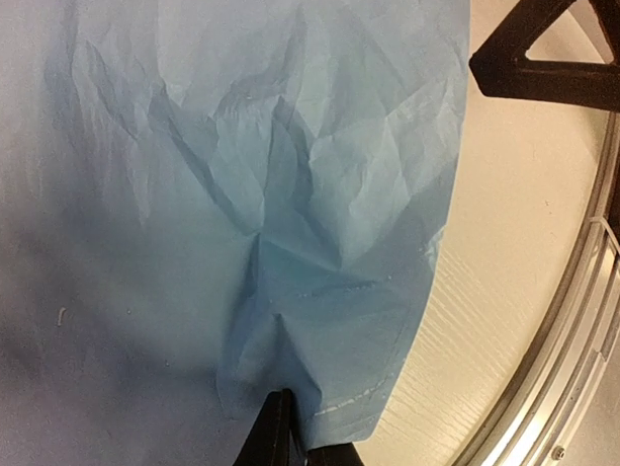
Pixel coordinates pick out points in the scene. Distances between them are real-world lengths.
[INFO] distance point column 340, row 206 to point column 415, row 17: 0.142 m
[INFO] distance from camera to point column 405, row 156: 0.174 m
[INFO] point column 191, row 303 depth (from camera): 0.141 m
